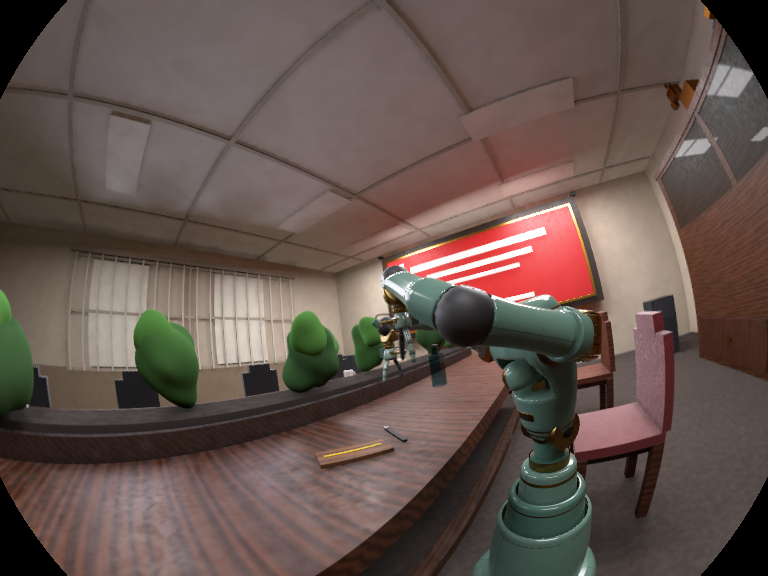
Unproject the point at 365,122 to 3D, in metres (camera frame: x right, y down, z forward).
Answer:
(-0.191, -1.713, 2.287)

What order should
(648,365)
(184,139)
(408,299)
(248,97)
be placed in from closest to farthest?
(408,299) < (648,365) < (248,97) < (184,139)

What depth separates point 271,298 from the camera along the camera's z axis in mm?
5642

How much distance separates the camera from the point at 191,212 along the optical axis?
3052 mm

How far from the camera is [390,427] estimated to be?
870 millimetres

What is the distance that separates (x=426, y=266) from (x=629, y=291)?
13.793 feet

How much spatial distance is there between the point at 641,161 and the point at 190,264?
887.8cm

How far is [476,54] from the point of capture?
1.475 m

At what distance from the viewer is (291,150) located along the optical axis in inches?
98.30

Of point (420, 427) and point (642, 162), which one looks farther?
point (642, 162)

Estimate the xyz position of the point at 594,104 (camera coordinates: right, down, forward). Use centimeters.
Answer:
(252.2, -219.8, 177.5)

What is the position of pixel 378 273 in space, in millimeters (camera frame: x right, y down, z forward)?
(-141, -373, 6621)

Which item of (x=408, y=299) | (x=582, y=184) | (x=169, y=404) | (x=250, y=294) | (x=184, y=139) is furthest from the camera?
(x=250, y=294)

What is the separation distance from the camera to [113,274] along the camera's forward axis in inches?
106.39

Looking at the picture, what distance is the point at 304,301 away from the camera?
6.427 metres

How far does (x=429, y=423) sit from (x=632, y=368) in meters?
3.632

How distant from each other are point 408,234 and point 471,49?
4.118 meters

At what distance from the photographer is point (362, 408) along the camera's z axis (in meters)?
1.205

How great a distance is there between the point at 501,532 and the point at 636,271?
5.154 metres

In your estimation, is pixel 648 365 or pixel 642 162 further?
pixel 642 162

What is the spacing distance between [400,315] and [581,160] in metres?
4.484

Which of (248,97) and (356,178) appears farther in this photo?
(356,178)

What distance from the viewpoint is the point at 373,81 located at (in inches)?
69.86
